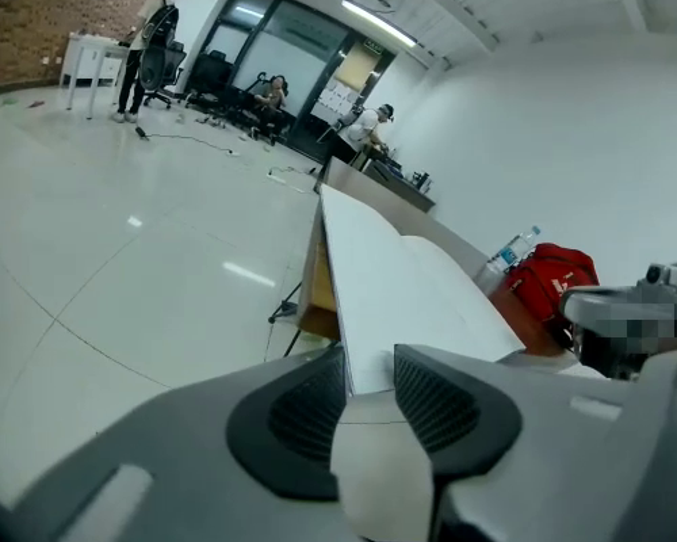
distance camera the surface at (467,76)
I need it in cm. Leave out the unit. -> 153
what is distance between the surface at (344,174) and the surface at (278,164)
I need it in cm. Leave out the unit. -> 241
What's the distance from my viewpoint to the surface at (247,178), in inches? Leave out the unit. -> 70
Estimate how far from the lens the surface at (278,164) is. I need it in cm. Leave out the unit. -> 244
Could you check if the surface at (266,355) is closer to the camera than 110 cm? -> yep
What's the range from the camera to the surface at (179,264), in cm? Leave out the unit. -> 88
